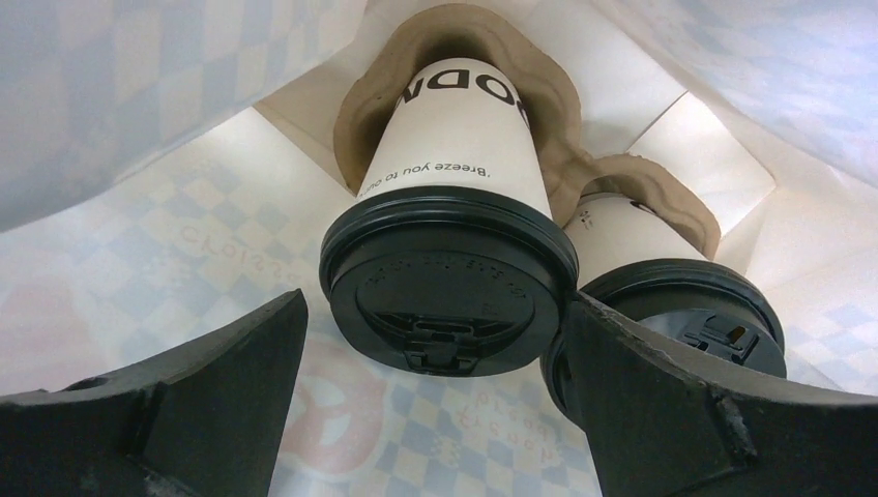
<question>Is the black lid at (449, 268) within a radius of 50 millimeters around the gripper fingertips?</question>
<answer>Yes</answer>
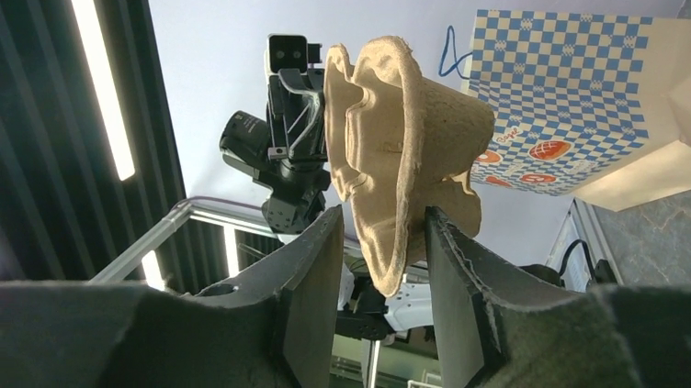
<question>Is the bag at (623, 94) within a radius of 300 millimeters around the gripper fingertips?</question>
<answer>No</answer>
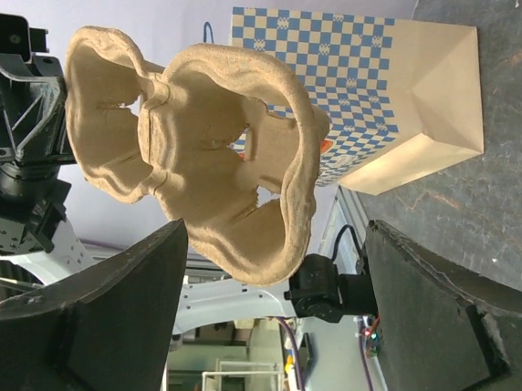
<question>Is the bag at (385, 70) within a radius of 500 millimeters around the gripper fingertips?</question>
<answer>Yes</answer>
